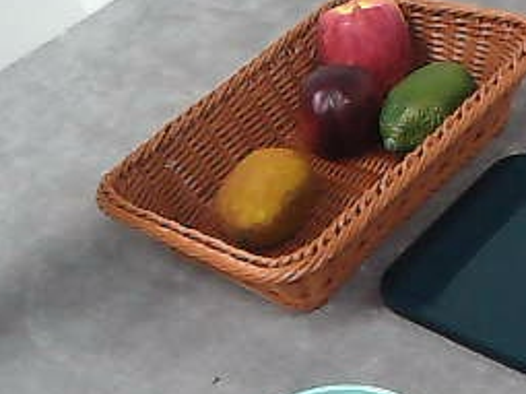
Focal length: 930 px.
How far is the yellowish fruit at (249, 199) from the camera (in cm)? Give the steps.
Physical span ≈ 6.1 cm
Opposite edges: (215, 199), (312, 199)
Apparent span = 312 - 215 = 97 px
Distance = focal length · physical span / apparent span = 930 · 6.1 / 97 = 58.5 cm
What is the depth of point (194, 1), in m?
0.92
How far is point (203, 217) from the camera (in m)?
0.65
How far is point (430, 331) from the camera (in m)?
0.55
